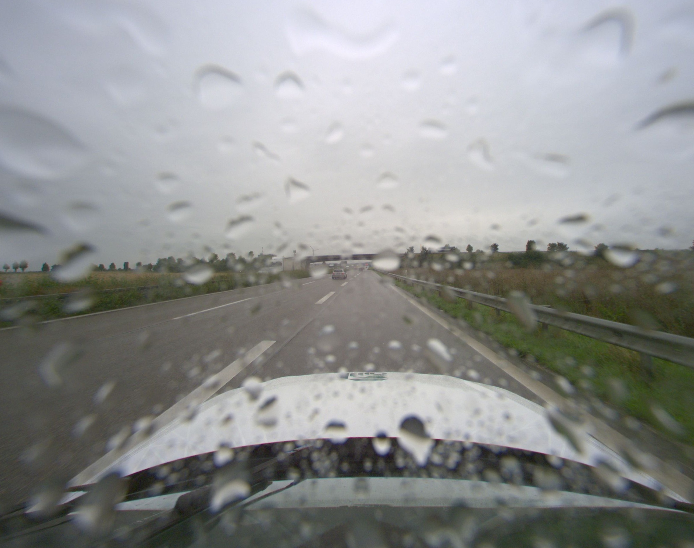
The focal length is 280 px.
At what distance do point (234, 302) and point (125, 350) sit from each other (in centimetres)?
755

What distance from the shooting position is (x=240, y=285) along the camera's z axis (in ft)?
76.1

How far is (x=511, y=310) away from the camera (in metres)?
6.11

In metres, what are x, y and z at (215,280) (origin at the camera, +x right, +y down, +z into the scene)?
(-9.39, 0.44, 20.76)

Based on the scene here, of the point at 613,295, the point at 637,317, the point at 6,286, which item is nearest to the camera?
the point at 637,317

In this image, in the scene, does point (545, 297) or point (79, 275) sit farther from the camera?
point (79, 275)

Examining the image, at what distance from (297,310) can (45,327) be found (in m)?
7.01

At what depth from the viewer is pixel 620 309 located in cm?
724

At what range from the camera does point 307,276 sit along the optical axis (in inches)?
1905

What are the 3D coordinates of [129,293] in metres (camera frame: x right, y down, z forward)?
(-9.23, 0.81, 12.55)

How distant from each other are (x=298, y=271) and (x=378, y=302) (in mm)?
36254

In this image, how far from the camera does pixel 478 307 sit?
9.35 m

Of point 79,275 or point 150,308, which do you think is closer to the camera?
point 150,308

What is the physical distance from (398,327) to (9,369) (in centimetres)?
696

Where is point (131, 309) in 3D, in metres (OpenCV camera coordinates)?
(-8.30, 1.34, 11.40)

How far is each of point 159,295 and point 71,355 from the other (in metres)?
9.80

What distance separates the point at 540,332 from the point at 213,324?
309 inches

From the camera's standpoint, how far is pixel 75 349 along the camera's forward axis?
5818mm

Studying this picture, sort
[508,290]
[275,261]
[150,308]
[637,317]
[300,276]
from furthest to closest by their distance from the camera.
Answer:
1. [275,261]
2. [300,276]
3. [508,290]
4. [150,308]
5. [637,317]

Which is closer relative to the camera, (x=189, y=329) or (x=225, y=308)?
(x=189, y=329)

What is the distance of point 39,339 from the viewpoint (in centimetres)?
665

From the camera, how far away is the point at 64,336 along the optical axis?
269 inches

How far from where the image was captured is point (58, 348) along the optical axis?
19.3 ft
